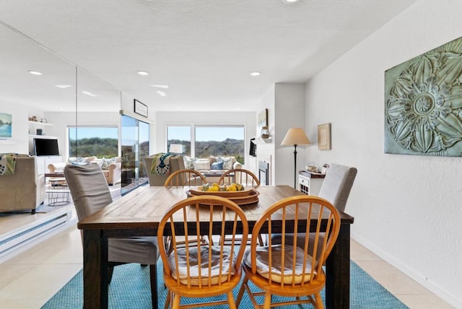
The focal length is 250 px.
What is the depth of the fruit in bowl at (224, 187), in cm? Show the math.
Endpoints: (201, 187), (243, 187)
Real size: about 31.5 cm
Apparent size = 243 - 201 = 42 px
Distance from the camera = focal length * real size / apparent size = 250 * 31.5 / 42 = 187.5 cm
